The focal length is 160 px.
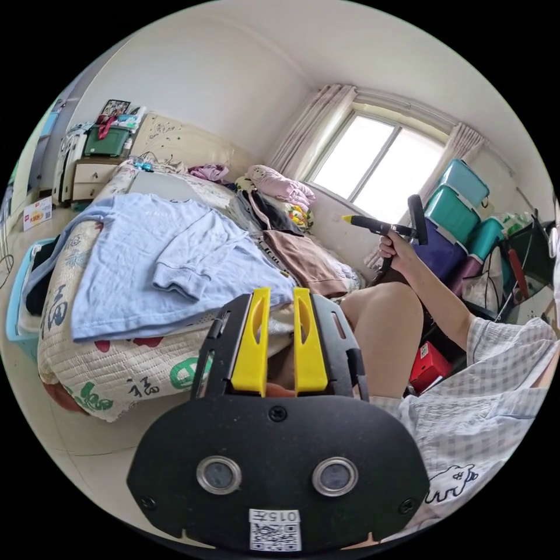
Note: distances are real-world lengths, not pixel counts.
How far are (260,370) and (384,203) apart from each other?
231.6cm

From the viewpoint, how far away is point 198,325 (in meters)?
0.295

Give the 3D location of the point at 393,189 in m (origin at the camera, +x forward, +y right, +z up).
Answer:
(1.560, 1.390, 1.199)

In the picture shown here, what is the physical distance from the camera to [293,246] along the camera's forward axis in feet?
2.629

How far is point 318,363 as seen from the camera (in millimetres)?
69

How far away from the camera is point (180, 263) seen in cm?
35.3

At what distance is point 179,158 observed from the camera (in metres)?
1.479

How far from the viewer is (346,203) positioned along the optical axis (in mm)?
1825

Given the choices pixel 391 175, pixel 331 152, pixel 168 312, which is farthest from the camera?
pixel 331 152

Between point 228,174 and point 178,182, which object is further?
point 228,174

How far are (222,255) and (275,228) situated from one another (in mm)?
499

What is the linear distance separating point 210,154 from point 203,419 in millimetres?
2780

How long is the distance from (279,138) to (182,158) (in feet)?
5.318

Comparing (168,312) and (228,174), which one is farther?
(228,174)

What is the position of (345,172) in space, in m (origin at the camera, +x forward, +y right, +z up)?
(1.916, 0.904, 1.612)

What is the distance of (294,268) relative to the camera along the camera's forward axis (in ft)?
2.269

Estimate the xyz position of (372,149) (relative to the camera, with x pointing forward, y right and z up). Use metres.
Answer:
(1.596, 1.256, 1.898)

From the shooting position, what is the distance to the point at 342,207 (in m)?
1.835

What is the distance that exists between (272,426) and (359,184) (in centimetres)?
247.3

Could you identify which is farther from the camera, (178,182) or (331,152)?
(331,152)

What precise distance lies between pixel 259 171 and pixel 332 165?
1.159 meters

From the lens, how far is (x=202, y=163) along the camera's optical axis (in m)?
1.759

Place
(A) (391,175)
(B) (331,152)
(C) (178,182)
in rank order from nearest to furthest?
1. (C) (178,182)
2. (A) (391,175)
3. (B) (331,152)
